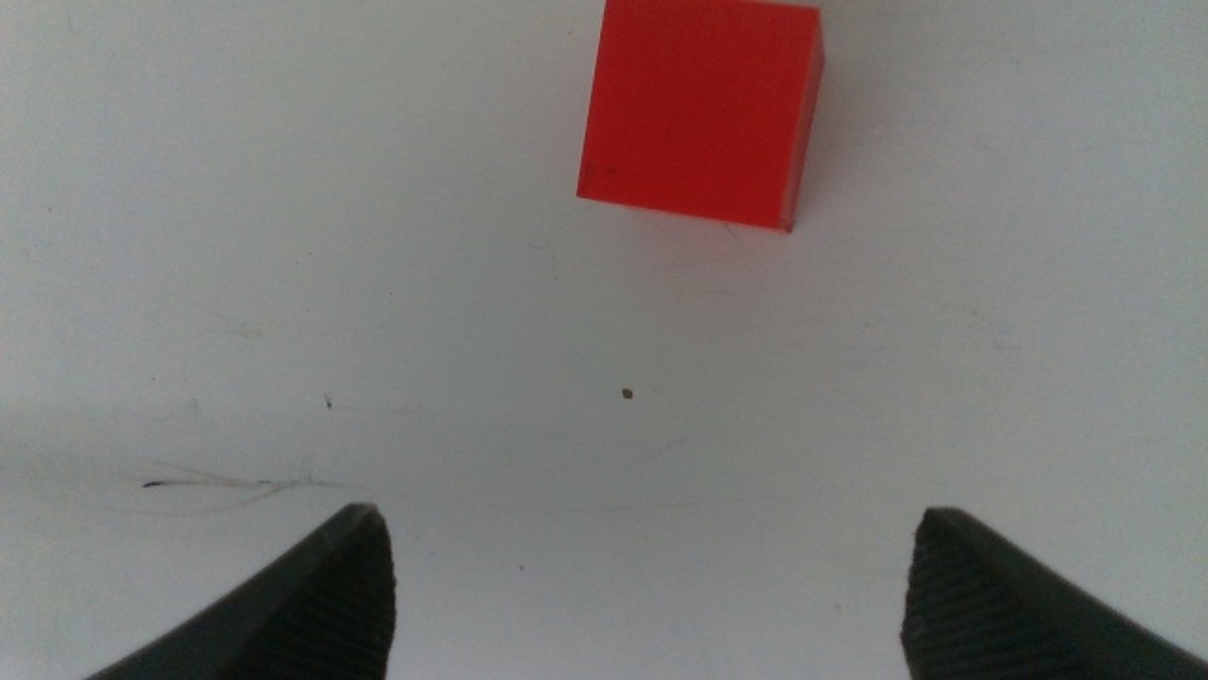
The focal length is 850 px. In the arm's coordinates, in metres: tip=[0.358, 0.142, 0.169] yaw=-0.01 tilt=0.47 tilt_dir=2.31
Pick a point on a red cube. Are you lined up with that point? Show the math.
Red cube: at (706, 63)
Going straight down, the gripper lands at: (784, 437)
Error right in the image ≈ -0.012 m
Error up in the image ≈ 0.096 m
Image right, in the arm's axes = (cos(yaw), sin(yaw)) = (cos(-0.01), sin(-0.01)) = (1.000, -0.010)
Image up, in the arm's axes = (-sin(yaw), cos(yaw)) = (0.010, 1.000)
Move = error right × image right + error up × image up = -0.012 × (1.000, -0.010) + 0.096 × (0.010, 1.000) = (-0.011, 0.096) m
Goal = tip + move = (0.358, 0.142) + (-0.011, 0.096) = (0.347, 0.238) m
Distance to move = √((-0.011)² + 0.096²) = 0.097 m
Lined up (within 0.02 m)? 0.097 ≥ 0.02, so no
